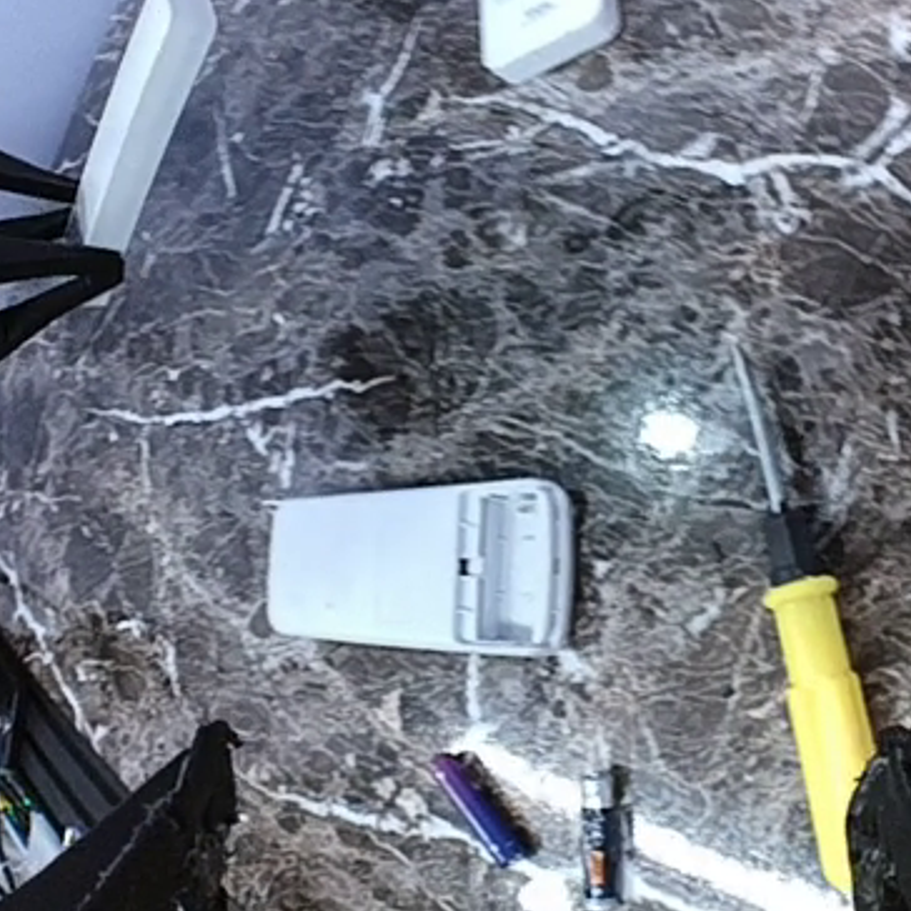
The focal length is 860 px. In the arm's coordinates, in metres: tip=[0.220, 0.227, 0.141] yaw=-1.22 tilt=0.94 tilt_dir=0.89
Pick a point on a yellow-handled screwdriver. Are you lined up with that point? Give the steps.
Yellow-handled screwdriver: at (829, 722)
Spot straight below the gripper: (827, 716)
Offset right in the image ≈ 0.001 m
Offset up in the image ≈ -0.001 m
Image right, in the arm's axes = (cos(yaw), sin(yaw)) = (cos(-1.22), sin(-1.22)) = (0.344, -0.939)
Image up, in the arm's axes = (-sin(yaw), cos(yaw)) = (0.939, 0.344)
Move = offset right · image right + offset up · image up = 0.001 · (0.344, -0.939) + (-0.001) · (0.939, 0.344) = (-0.001, -0.001) m
New position = tip + move = (0.220, 0.227) + (-0.001, -0.001) = (0.219, 0.226) m
Length of the move = √((-0.001)² + (-0.001)²) = 0.001 m
Lined up (within 0.02 m)? 0.001 < 0.02, so yes
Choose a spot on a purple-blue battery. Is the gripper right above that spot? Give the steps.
Purple-blue battery: at (501, 839)
Spot straight below the gripper: (827, 716)
Offset right in the image ≈ -0.106 m
Offset up in the image ≈ -0.042 m
Image right, in the arm's axes = (cos(yaw), sin(yaw)) = (cos(-1.22), sin(-1.22)) = (0.344, -0.939)
Image up, in the arm's axes = (-sin(yaw), cos(yaw)) = (0.939, 0.344)
Move = offset right · image right + offset up · image up = -0.106 · (0.344, -0.939) + (-0.042) · (0.939, 0.344) = (-0.076, 0.085) m
New position = tip + move = (0.220, 0.227) + (-0.076, 0.085) = (0.144, 0.312) m
Length of the move = √((-0.076)² + 0.085²) = 0.114 m
Lined up (within 0.02 m)? 0.114 ≥ 0.02, so no
